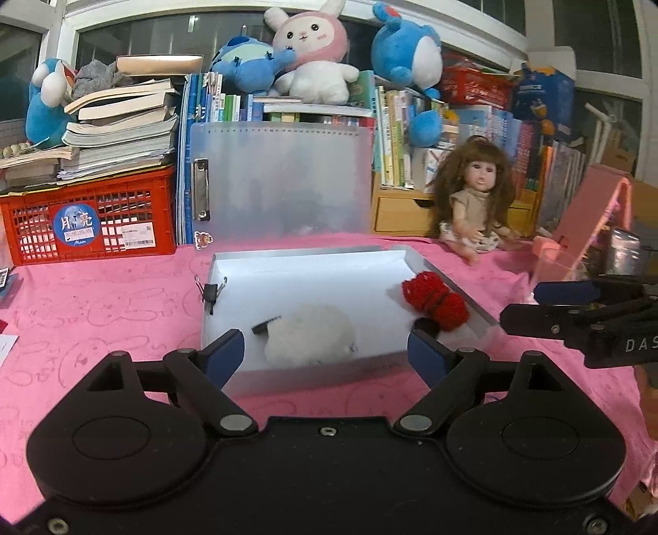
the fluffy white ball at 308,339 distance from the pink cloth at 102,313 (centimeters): 26.3
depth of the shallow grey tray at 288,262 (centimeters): 43.2
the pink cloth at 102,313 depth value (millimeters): 299
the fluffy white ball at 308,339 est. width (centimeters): 7.9
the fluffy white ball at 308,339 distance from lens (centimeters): 26.3
